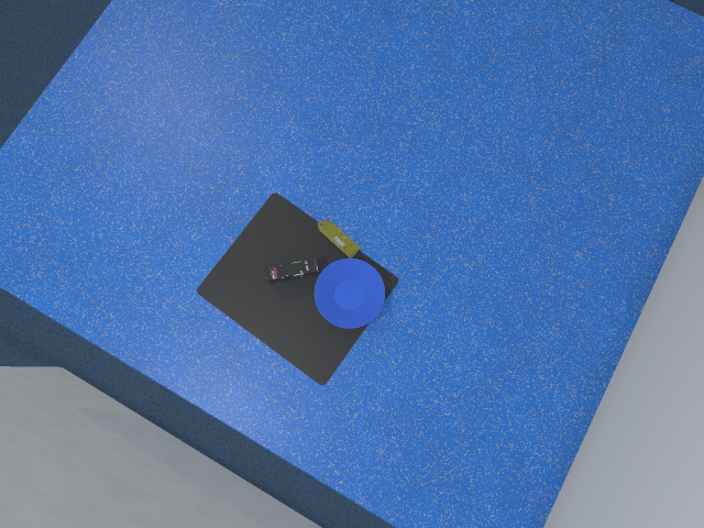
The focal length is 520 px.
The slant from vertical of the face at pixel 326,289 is 52°.
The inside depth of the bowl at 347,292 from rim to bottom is 0.025 m.
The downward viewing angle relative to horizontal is 78°.
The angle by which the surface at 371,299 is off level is 38°.
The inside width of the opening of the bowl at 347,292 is 0.114 m.
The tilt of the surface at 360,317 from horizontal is 38°.
